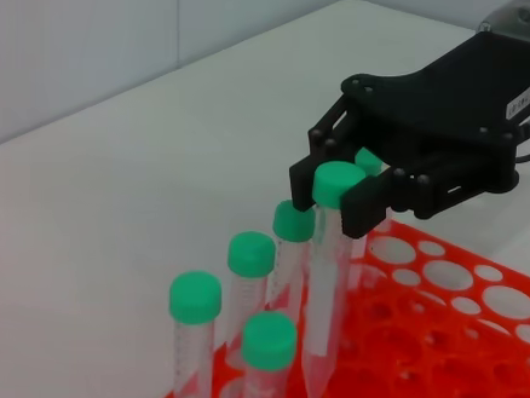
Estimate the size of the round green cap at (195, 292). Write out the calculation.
Actual span ~ 2.1 cm
Edges: (195, 271), (195, 323)
Span in the image = 323 - 271 = 52 px
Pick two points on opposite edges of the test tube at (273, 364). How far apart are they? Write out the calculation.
Actual span ~ 1.7 cm
Edges: (246, 364), (291, 364)
Span in the image = 291 - 246 = 45 px
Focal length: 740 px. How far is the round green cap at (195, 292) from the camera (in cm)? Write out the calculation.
Distance = focal length * actual span / span in the image = 740 * 2.1 / 52 = 29.9 cm
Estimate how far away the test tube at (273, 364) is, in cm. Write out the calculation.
Distance = focal length * actual span / span in the image = 740 * 1.7 / 45 = 28.0 cm
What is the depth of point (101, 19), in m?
0.659
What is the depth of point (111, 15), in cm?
66.8
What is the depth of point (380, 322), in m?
0.398
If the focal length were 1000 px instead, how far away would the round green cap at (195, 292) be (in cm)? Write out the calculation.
Distance = focal length * actual span / span in the image = 1000 * 2.1 / 52 = 40.4 cm
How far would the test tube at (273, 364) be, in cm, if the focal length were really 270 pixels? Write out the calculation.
Distance = focal length * actual span / span in the image = 270 * 1.7 / 45 = 10.2 cm
